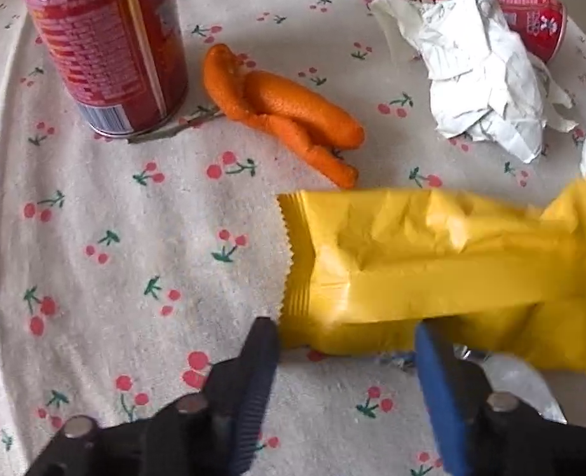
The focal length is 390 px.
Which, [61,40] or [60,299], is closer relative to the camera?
[61,40]

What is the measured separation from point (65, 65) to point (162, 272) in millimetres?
79

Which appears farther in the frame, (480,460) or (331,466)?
(331,466)

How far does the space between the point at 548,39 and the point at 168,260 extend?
0.203 m

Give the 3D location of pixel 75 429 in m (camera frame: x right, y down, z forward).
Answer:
(-0.049, 0.041, 0.068)

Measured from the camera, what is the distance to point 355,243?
0.113 m

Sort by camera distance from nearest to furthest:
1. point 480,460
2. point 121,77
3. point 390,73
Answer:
point 480,460 → point 121,77 → point 390,73

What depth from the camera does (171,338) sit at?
122mm

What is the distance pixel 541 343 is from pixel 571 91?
0.169 meters

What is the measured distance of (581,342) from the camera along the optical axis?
4.04 inches

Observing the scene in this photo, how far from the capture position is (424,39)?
146mm

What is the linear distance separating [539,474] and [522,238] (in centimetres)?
7.4

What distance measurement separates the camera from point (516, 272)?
10.1cm

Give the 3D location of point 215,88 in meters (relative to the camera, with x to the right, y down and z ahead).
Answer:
(-0.029, -0.053, 0.132)

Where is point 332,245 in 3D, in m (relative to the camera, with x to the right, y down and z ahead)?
(0.011, 0.002, 0.112)

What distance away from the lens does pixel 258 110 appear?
13.9 cm

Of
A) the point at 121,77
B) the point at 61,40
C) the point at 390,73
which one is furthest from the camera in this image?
the point at 390,73

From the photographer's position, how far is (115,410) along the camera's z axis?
0.110 m

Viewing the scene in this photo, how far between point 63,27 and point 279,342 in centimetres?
11.7

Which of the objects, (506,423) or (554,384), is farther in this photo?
(554,384)

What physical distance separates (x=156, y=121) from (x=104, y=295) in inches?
2.78

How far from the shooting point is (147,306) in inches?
4.91

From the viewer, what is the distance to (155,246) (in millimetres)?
132
